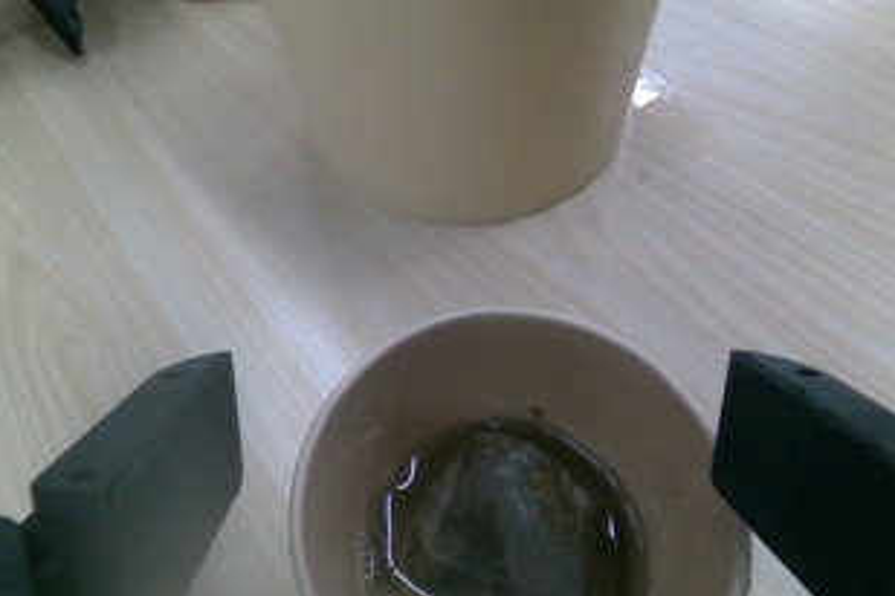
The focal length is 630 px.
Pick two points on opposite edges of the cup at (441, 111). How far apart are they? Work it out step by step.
True span: about 12.0 cm
Edges: (305, 111), (627, 111)
Span in the image = 627 - 305 = 322 px
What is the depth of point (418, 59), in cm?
18.3
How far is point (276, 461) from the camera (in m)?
0.196
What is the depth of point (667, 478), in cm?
11.0
